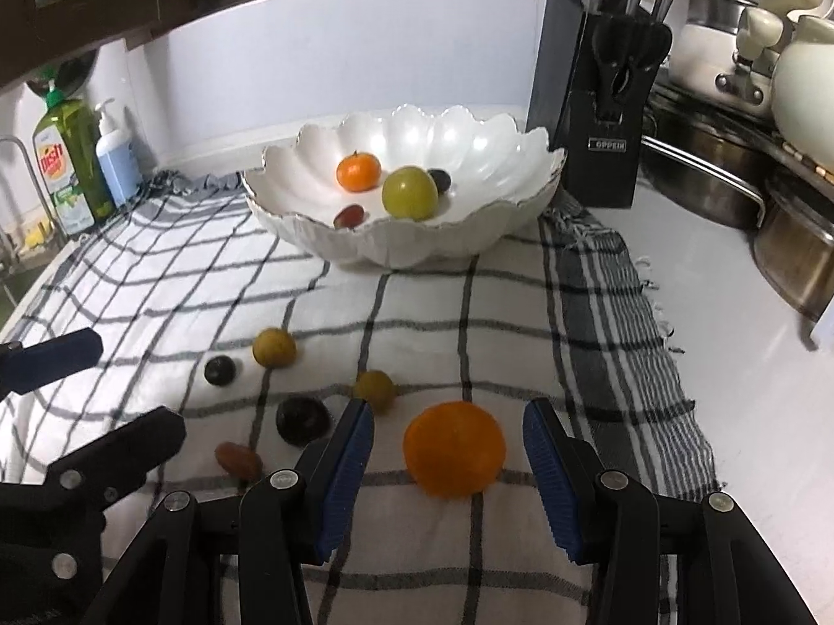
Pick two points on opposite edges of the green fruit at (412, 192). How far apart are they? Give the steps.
Physical size ≈ 4.8 cm
Opposite edges: (382, 188), (438, 196)
Apparent size = √((438 − 382)² + (196 − 188)²) = 57 px
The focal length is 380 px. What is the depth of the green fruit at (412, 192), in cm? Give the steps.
Distance = focal length × physical size ÷ apparent size = 380 × 4.8 ÷ 57 = 32.0 cm
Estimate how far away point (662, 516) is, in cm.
6.3
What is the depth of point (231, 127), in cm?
43.2
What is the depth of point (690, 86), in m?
0.30
